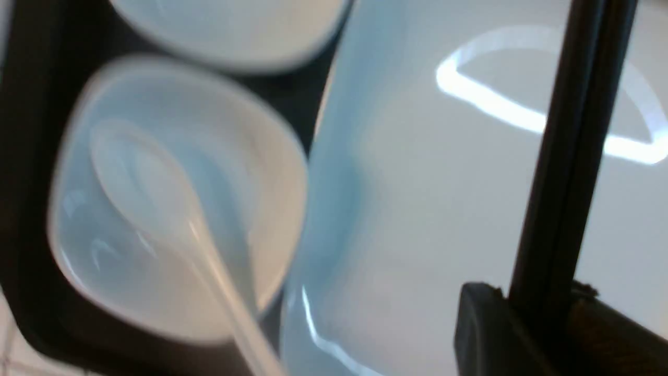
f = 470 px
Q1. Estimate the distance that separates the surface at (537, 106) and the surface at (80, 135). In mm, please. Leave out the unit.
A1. 245

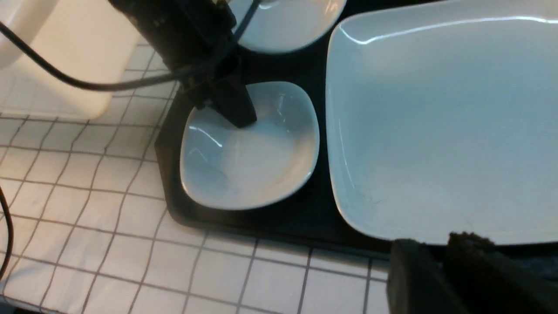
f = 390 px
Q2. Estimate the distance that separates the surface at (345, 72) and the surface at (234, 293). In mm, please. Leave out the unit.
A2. 234

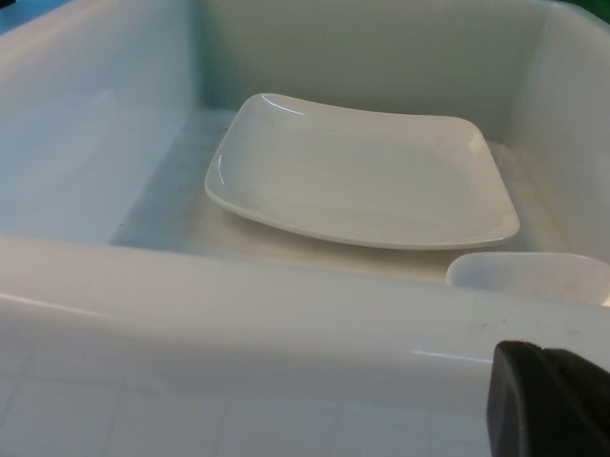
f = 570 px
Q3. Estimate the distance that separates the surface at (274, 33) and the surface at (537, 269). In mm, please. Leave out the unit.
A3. 333

